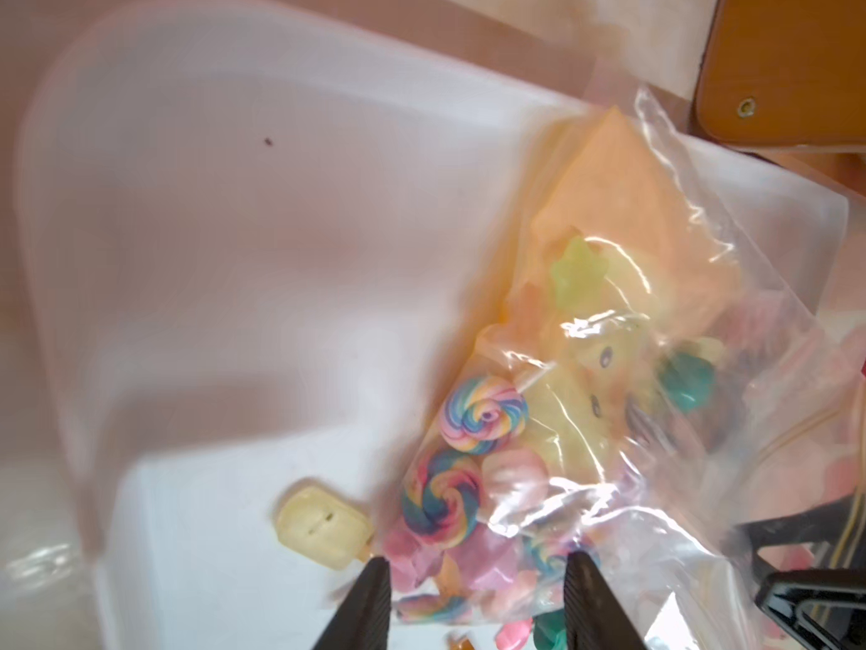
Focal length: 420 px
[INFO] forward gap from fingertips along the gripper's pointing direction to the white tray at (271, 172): 2.7 cm
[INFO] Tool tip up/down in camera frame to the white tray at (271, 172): up
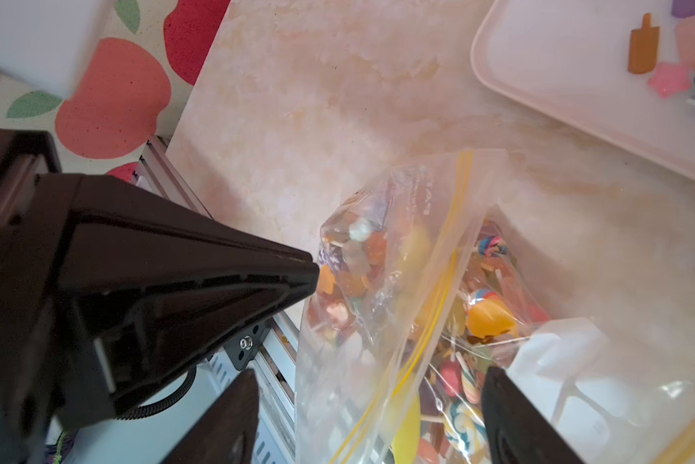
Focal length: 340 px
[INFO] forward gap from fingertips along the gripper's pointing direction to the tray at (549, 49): 21.1 cm
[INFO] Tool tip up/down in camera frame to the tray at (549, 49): up
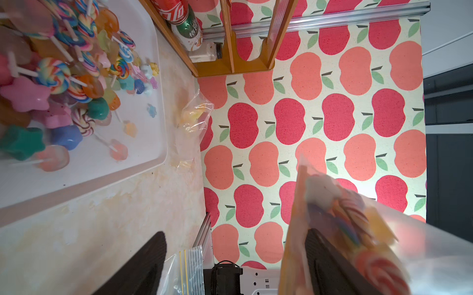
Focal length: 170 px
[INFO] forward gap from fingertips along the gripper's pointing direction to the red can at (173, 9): 31.9 cm
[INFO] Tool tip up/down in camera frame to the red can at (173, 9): up
